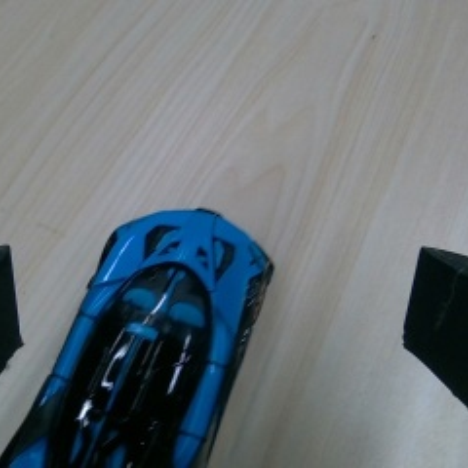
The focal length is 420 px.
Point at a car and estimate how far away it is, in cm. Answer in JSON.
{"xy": [129, 406], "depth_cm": 13.8}
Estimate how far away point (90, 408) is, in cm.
13.9
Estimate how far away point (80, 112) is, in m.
0.253
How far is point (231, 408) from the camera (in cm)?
16.5
